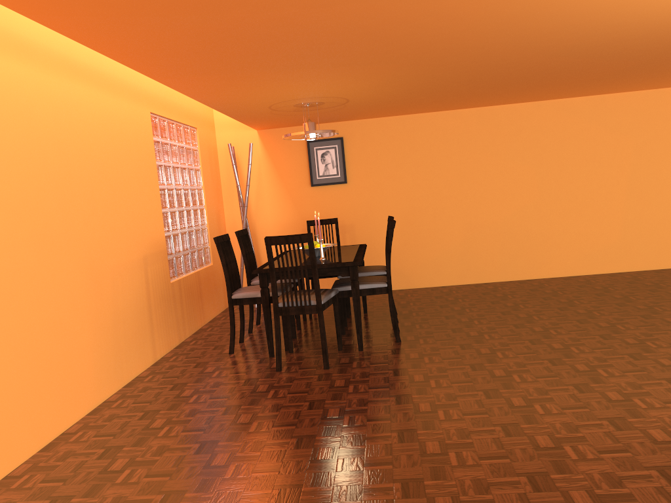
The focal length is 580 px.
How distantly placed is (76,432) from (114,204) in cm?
137

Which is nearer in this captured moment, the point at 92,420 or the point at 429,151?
the point at 92,420

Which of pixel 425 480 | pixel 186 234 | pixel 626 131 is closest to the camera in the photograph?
pixel 425 480

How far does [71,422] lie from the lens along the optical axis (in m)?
2.84

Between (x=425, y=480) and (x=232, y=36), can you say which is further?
(x=232, y=36)

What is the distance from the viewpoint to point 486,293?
5.24m

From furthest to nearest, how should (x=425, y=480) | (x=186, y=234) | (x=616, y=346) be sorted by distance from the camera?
(x=186, y=234) → (x=616, y=346) → (x=425, y=480)

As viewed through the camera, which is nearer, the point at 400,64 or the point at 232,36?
the point at 232,36

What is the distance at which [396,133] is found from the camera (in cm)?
569

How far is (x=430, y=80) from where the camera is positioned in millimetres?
3962

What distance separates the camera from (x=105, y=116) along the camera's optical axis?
3.47 m

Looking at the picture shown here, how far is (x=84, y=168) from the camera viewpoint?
3.17m

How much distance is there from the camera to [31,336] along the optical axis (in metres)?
2.58

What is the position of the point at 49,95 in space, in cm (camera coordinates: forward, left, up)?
(289, 142, 78)

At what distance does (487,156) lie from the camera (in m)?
5.65

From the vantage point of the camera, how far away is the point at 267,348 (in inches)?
157

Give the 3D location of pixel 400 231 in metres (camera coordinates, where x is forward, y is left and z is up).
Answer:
(5.78, -0.65, 0.20)

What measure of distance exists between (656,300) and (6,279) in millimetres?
4228

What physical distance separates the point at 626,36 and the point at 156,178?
10.2 feet

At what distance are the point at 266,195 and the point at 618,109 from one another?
3.49 meters

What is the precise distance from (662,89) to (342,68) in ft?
12.3

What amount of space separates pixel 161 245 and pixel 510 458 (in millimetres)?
2909

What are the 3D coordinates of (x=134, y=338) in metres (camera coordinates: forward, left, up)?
(3.61, 1.25, -0.54)
